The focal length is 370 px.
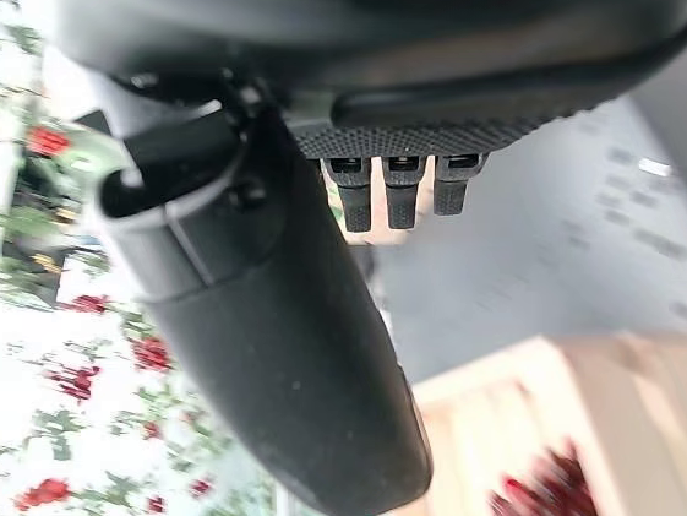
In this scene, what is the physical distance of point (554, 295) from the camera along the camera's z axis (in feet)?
1.259

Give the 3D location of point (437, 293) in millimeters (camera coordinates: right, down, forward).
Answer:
(158, 59, 610)

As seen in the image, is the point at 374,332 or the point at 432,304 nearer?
the point at 374,332

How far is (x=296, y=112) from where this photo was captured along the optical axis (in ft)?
0.198

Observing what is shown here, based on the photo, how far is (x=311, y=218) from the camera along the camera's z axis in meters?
0.064

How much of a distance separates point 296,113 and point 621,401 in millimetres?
289

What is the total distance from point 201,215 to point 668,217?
365mm

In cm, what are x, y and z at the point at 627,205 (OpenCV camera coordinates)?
(24.4, -4.5, 31.0)

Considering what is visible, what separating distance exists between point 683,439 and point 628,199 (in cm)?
18.8

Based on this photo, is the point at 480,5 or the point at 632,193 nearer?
the point at 480,5

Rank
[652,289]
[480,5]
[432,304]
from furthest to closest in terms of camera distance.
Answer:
[432,304] → [652,289] → [480,5]

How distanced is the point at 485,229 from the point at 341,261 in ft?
1.532

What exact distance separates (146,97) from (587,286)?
397 millimetres

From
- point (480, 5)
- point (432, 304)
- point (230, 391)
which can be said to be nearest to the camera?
point (480, 5)

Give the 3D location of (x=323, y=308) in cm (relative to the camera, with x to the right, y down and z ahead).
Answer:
(-0.4, 0.9, 6.7)

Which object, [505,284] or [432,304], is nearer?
[505,284]

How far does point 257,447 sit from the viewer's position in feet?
0.249

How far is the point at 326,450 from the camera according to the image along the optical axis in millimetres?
79

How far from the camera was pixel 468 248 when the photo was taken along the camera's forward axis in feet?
1.743

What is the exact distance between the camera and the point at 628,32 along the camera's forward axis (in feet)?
0.147

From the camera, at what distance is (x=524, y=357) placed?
0.264 metres

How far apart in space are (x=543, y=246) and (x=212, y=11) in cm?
42.6

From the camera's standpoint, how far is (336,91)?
2.15 inches
